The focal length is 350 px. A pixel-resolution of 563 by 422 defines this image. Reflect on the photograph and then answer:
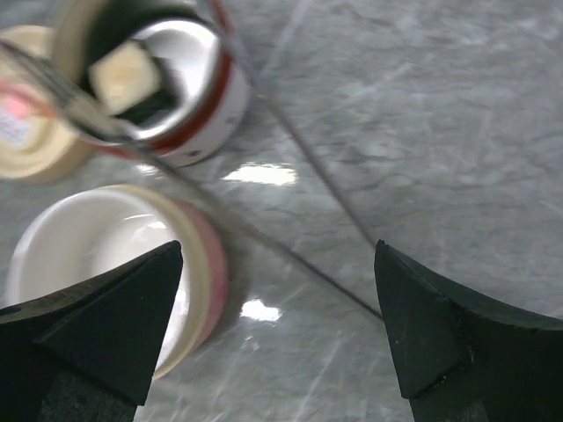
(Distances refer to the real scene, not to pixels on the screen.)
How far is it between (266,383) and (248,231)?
9.8cm

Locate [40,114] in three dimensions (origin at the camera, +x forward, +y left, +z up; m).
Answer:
(0.249, 0.180, 0.069)

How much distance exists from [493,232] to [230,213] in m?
0.16

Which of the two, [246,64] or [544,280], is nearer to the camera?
[544,280]

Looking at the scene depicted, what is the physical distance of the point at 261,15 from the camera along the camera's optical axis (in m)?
0.24

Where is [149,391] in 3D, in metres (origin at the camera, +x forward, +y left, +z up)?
(0.235, 0.095, -0.125)

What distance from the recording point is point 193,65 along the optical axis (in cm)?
23.9

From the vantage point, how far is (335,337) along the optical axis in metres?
0.21

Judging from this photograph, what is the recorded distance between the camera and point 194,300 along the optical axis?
185 millimetres

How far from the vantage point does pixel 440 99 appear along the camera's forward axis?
0.21 meters

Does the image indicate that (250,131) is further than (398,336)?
Yes

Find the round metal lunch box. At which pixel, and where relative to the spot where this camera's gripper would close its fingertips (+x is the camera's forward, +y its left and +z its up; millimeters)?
(208, 106), offset (40, 39, 74)

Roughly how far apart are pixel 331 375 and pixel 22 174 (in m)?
0.26

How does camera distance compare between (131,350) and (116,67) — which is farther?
(116,67)

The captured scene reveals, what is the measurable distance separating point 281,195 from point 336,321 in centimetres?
8.7

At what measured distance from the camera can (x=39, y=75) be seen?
212 millimetres

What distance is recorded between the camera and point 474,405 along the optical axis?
0.07m

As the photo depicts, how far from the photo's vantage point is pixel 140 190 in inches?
7.75
